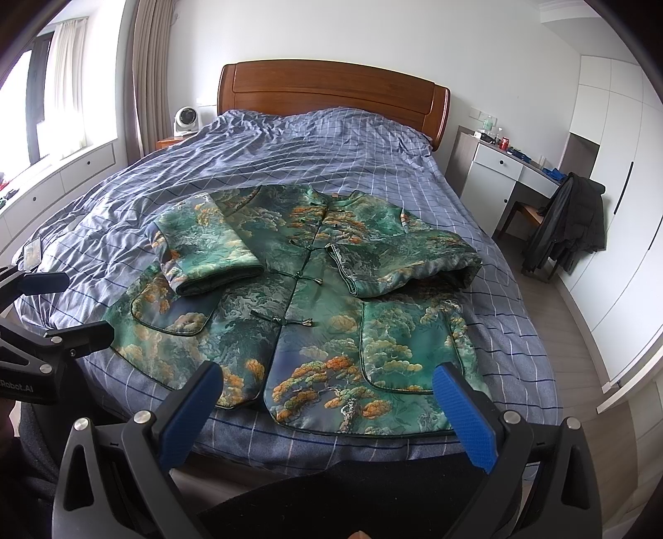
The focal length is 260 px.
[INFO] point column 450, row 145-the headboard at column 332, row 89 closer to camera: the headboard at column 332, row 89
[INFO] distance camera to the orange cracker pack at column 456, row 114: no orange cracker pack in this image
[INFO] point column 361, row 74 z distance from camera: 1.38 m
